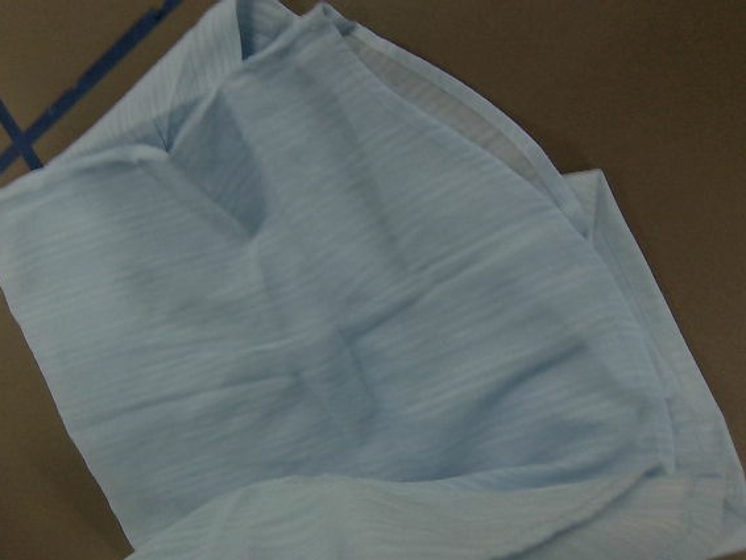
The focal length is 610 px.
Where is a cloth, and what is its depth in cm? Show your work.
Location: (364, 359)
Edge pixels: (45, 375), (648, 270)
Apparent size = √((648 − 45)² + (375 − 270)²) = 612 px
Real size ≈ 37.3 cm
Distance from the camera = focal length × real size / apparent size = 610 × 37.3 / 612 = 37.2 cm
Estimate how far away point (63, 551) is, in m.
0.45
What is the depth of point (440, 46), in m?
0.31
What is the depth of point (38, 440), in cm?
43.9
